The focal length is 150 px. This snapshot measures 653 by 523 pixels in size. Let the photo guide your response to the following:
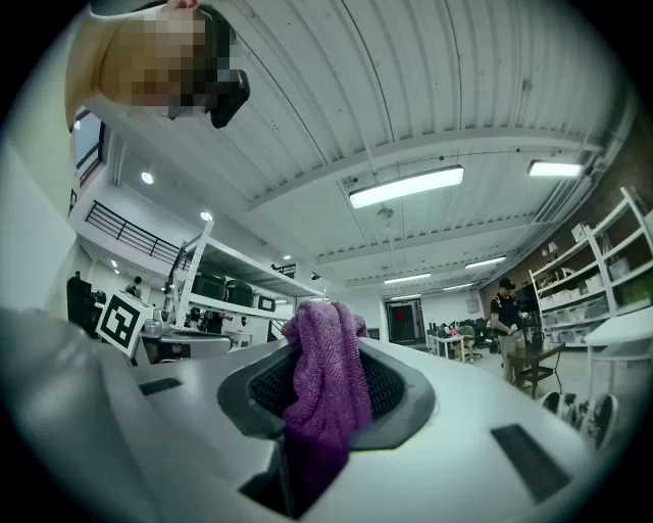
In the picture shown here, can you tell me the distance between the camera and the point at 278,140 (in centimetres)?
129.8

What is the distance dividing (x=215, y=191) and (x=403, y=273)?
494.1 centimetres

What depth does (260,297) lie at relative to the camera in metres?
1.520

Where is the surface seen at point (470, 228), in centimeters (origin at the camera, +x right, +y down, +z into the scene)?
(278.1, -64.0, 233.8)

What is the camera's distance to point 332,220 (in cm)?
246.1

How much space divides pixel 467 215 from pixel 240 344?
6107 mm

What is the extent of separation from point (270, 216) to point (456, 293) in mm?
6766

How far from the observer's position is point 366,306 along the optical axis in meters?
5.604

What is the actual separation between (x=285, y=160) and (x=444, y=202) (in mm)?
2316

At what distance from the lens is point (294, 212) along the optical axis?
2292 millimetres

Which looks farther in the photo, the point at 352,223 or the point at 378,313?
the point at 378,313

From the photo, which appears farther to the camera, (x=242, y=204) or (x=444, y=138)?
(x=242, y=204)

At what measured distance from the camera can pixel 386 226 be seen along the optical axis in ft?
6.964

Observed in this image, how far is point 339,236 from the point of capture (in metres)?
2.891

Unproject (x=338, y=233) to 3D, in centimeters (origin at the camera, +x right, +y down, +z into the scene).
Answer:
(17.9, -50.9, 279.7)

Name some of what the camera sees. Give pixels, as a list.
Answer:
- cloth [324, 394]

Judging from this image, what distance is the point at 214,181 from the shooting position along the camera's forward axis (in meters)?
1.633
